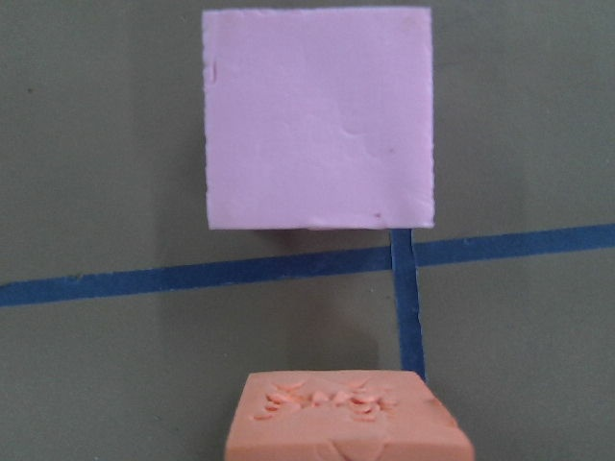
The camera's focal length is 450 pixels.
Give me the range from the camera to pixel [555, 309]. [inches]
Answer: Close to 7.2 in.
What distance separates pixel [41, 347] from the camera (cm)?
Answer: Depth: 18.1 cm.
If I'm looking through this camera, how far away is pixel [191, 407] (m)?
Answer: About 0.183 m.
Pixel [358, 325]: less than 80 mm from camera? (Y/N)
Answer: N
